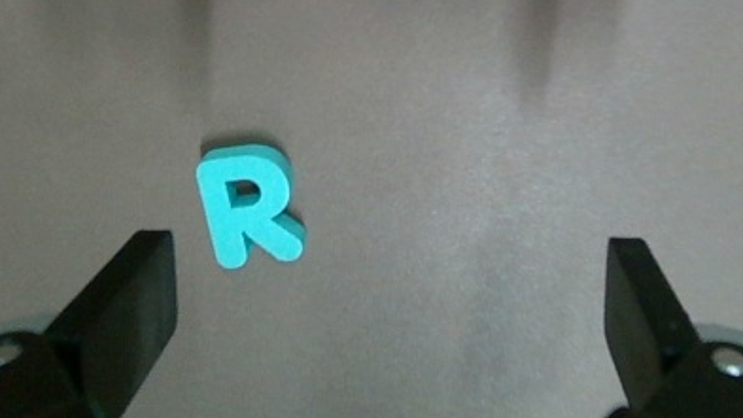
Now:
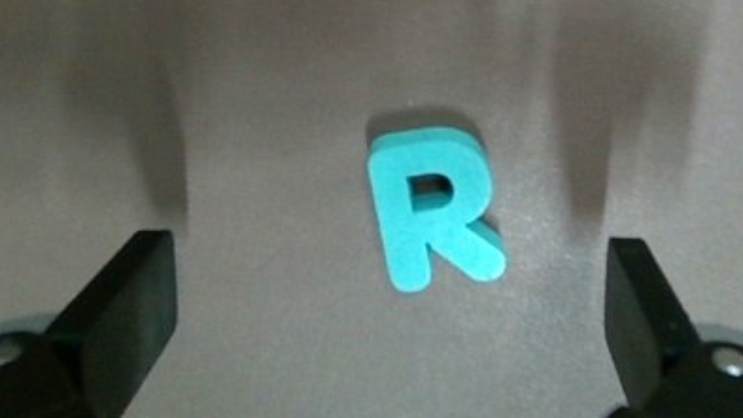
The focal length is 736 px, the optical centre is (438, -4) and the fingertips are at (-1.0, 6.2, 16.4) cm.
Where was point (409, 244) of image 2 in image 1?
[229, 233]
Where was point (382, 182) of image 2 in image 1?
[207, 185]
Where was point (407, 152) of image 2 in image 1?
[226, 163]
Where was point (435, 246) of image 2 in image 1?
[249, 234]
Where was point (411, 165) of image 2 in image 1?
[230, 173]
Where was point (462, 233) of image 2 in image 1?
[268, 224]
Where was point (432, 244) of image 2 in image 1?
[247, 232]
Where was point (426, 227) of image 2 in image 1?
[241, 220]
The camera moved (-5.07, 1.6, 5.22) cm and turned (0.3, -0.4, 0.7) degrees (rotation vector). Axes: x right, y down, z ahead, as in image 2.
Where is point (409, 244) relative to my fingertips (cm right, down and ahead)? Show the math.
Same point in image 1: (229, 233)
Lens distortion: small
Without the rotation = (229, 233) rotated by (-0.3, 0.4, -0.7) degrees = (237, 239)
Parallax in x = 237 − 409 = -172 px
Pixels from centre = 237 − 438 = -201 px
Depth = (focal length × move right − pixels from centre × move ahead) / parallax = (736 × (-5.07) − (-201) × 5.22) / (-172) = (-3731.52 − (-1049.22)) / (-172) = -2682.3 / (-172) = 15.6 cm
Right of the camera = (x − centre x) × depth / focal length = (409 − 438) × 15.6 / 736 = -0.6 cm
Down from the camera = (y − centre y) × depth / focal length = (244 − (-4)) × 15.6 / 736 = 5.3 cm
From the fingertips = (right, down, depth) − fingertips = (-0.6, 5.3, 15.6) − (-1.0, 6.2, 16.4) = (0.4, -0.9, -0.8) cm
Between the fingers? yes
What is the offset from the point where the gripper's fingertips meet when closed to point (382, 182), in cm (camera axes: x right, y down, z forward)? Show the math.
Same point in image 1: (207, 185)
Lens distortion: small
Without the rotation = (207, 185) rotated by (-0.3, 0.4, -0.7) degrees = (215, 191)
Parallax in x = 215 − 382 = -167 px
Pixels from centre = 215 − 438 = -223 px
Depth = (focal length × move right − pixels from centre × move ahead) / parallax = (736 × (-5.07) − (-223) × 5.22) / (-167) = (-3731.52 − (-1164.06)) / (-167) = -2567.46 / (-167) = 15.4 cm
Right of the camera = (x − centre x) × depth / focal length = (382 − 438) × 15.4 / 736 = -1.2 cm
Down from the camera = (y − centre y) × depth / focal length = (182 − (-4)) × 15.4 / 736 = 3.9 cm
From the fingertips = (right, down, depth) − fingertips = (-1.2, 3.9, 15.4) − (-1.0, 6.2, 16.4) = (-0.2, -2.3, -1.0) cm
Between the fingers? no
